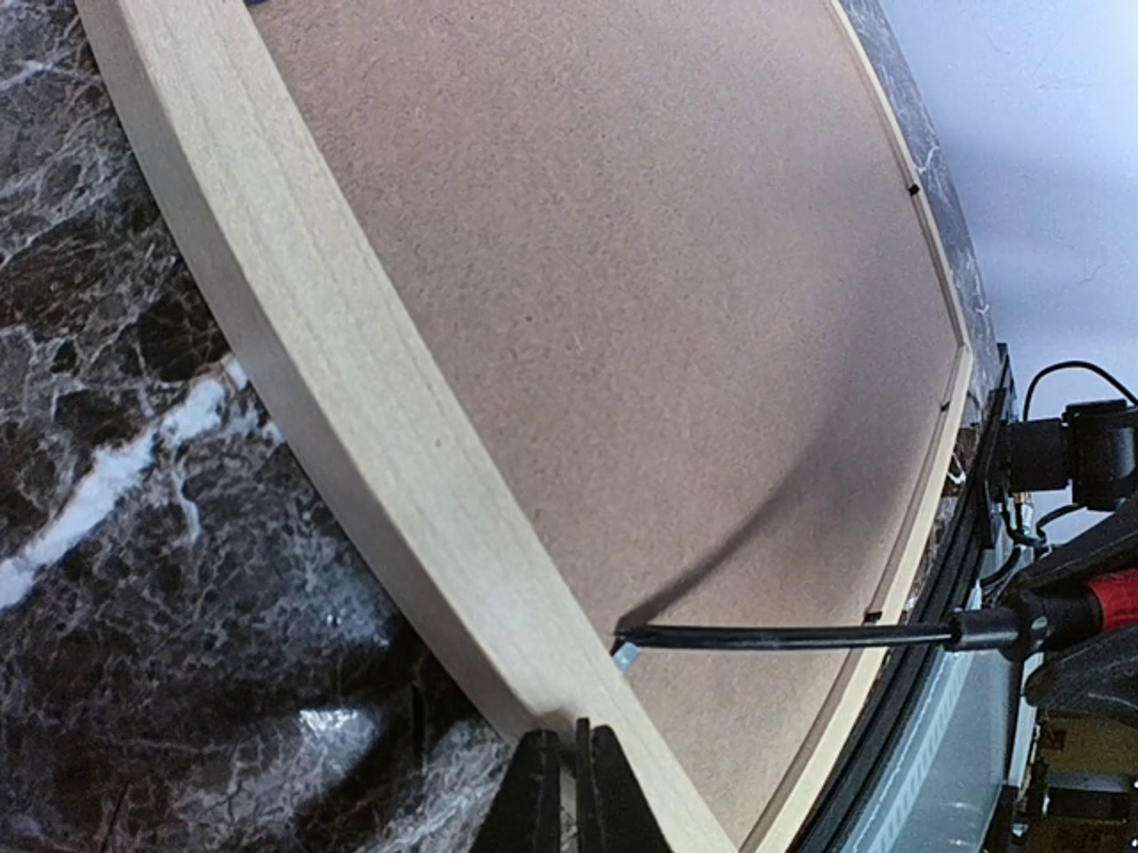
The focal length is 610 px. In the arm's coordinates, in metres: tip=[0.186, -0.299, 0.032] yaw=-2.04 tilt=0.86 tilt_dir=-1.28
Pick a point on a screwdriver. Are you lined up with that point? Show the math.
Screwdriver: at (1037, 621)
Where the gripper would land if lowered vertically: (486, 715)
Gap right in the picture ≈ 0.079 m
Gap up in the picture ≈ 0.012 m
Picture right, in the arm's axes = (cos(yaw), sin(yaw)) = (cos(-2.04), sin(-2.04)) = (-0.452, -0.892)
Picture up, in the arm's axes = (-sin(yaw), cos(yaw)) = (0.892, -0.452)
Move = gap right × picture right + gap up × picture up = 0.079 × (-0.452, -0.892) + 0.012 × (0.892, -0.452) = (-0.025, -0.076) m
Target = tip + move = (0.186, -0.299) + (-0.025, -0.076) = (0.161, -0.375) m
Length of the move = √((-0.025)² + (-0.076)²) = 0.080 m
Lined up (within 0.02 m)? 0.080 ≥ 0.02, so no
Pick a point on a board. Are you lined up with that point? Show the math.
Board: at (649, 347)
Where the gripper would land if lowered vertically: (486, 715)
Gap right in the picture ≈ 0.028 m
Gap up in the picture ≈ 0.073 m
Picture right, in the arm's axes = (cos(yaw), sin(yaw)) = (cos(-2.04), sin(-2.04)) = (-0.452, -0.892)
Picture up, in the arm's axes = (-sin(yaw), cos(yaw)) = (0.892, -0.452)
Move = gap right × picture right + gap up × picture up = 0.028 × (-0.452, -0.892) + 0.073 × (0.892, -0.452) = (0.052, -0.058) m
Target = tip + move = (0.186, -0.299) + (0.052, -0.058) = (0.238, -0.357) m
Length of the move = √(0.052² + (-0.058)²) = 0.078 m
Lined up (within 0.02 m)? 0.078 ≥ 0.02, so no
